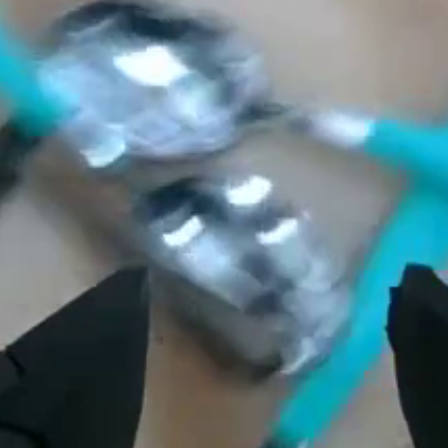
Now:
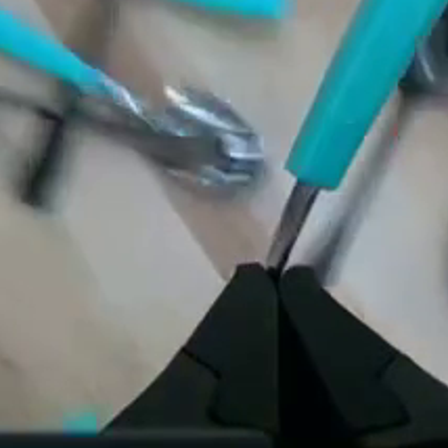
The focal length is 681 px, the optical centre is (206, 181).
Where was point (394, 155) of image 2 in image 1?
out of view
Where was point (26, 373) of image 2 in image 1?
out of view
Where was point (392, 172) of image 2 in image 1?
out of view
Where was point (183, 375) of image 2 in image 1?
on the gripper
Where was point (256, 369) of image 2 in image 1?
on the gripper
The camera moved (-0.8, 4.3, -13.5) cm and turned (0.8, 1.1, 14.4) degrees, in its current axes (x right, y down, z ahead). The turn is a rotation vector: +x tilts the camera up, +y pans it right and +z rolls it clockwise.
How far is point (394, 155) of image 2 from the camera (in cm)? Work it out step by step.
Match in image 1: out of view, so can't triangulate
Depth ≈ 30.0 cm
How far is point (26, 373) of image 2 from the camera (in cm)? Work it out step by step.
Match in image 1: out of view, so can't triangulate
Depth ≈ 28.8 cm
